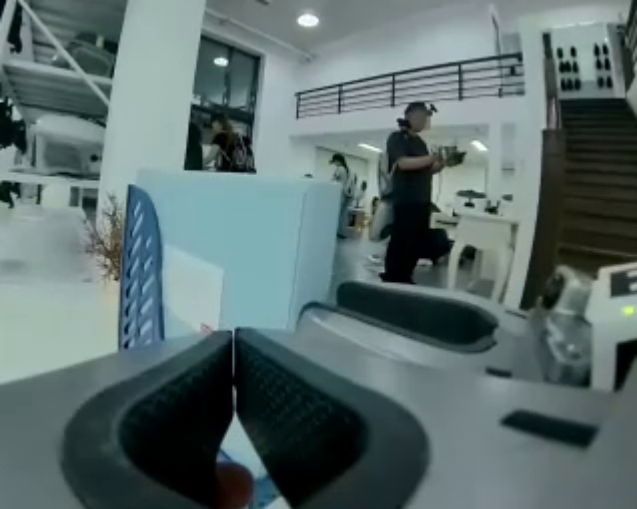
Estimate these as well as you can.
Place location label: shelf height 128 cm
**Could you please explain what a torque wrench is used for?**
A torque wrench is used to tighten a bolt or nut to a specific torque.

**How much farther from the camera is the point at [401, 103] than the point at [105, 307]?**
5.288 meters.

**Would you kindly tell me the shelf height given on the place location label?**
The shelf height given on the label is 128 cm.

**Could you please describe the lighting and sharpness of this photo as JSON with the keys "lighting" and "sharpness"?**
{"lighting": "bright indoor", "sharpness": "slightly blurry"}

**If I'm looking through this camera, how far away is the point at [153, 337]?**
0.268 meters.

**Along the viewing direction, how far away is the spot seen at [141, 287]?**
0.278 meters.

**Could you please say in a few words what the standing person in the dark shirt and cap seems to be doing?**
Holding something in both hands

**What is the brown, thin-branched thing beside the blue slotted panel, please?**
A dried plant

